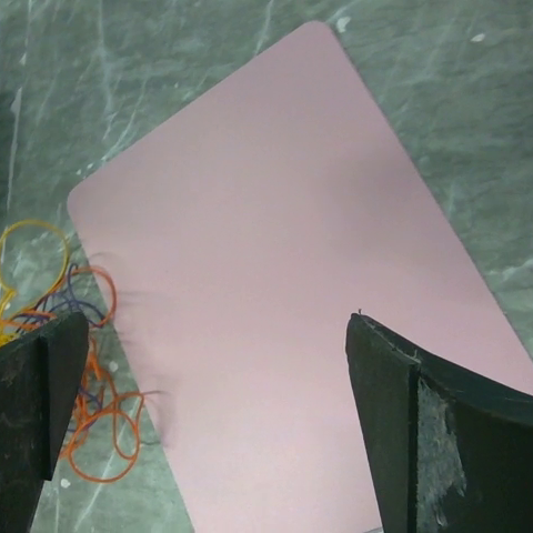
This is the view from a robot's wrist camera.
Tell me: which way should the gripper move sideways to avoid the pink clipboard @ 262,227, left or right?
left
Would the fingertips stop short of the pink clipboard @ 262,227 with the gripper advancing 0.3 m?
Nope
